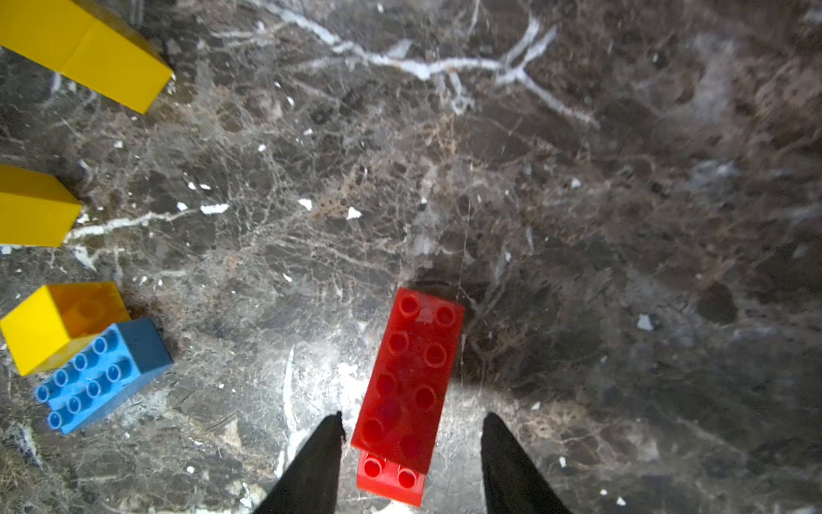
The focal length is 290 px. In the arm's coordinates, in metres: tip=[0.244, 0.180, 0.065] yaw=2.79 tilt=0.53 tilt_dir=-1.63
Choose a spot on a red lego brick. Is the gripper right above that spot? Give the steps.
Red lego brick: at (395, 432)
Where the gripper would land: (412, 418)
Error right in the picture ≈ -0.006 m
Error up in the picture ≈ -0.004 m
Picture right, in the arm's axes = (cos(yaw), sin(yaw)) = (cos(2.79), sin(2.79)) = (-0.939, 0.344)
Picture up, in the arm's axes = (-sin(yaw), cos(yaw)) = (-0.344, -0.939)
Move = error right × picture right + error up × picture up = -0.006 × (-0.939, 0.344) + (-0.004) × (-0.344, -0.939) = (0.007, 0.002) m
New position = tip + move = (0.244, 0.180) + (0.007, 0.002) = (0.251, 0.182) m
Length of the move = √(0.007² + 0.002²) = 0.007 m
Lined up (within 0.02 m)? 0.007 < 0.02, so yes
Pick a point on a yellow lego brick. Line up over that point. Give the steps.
Yellow lego brick: at (67, 313)
Where the gripper would land: (412, 418)
Error right in the picture ≈ -0.189 m
Error up in the picture ≈ 0.029 m
Picture right, in the arm's axes = (cos(yaw), sin(yaw)) = (cos(2.79), sin(2.79)) = (-0.939, 0.344)
Picture up, in the arm's axes = (-sin(yaw), cos(yaw)) = (-0.344, -0.939)
Move = error right × picture right + error up × picture up = -0.189 × (-0.939, 0.344) + 0.029 × (-0.344, -0.939) = (0.167, -0.092) m
New position = tip + move = (0.244, 0.180) + (0.167, -0.092) = (0.411, 0.088) m
Length of the move = √(0.167² + (-0.092)²) = 0.191 m
Lined up already (within 0.02 m)? 0.191 ≥ 0.02, so no
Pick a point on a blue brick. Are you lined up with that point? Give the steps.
Blue brick: at (124, 359)
Where the gripper would land: (412, 418)
Error right in the picture ≈ -0.166 m
Error up in the picture ≈ 0.004 m
Picture right, in the arm's axes = (cos(yaw), sin(yaw)) = (cos(2.79), sin(2.79)) = (-0.939, 0.344)
Picture up, in the arm's axes = (-sin(yaw), cos(yaw)) = (-0.344, -0.939)
Move = error right × picture right + error up × picture up = -0.166 × (-0.939, 0.344) + 0.004 × (-0.344, -0.939) = (0.154, -0.061) m
New position = tip + move = (0.244, 0.180) + (0.154, -0.061) = (0.398, 0.119) m
Length of the move = √(0.154² + (-0.061)²) = 0.166 m
Lined up (within 0.02 m)? 0.166 ≥ 0.02, so no
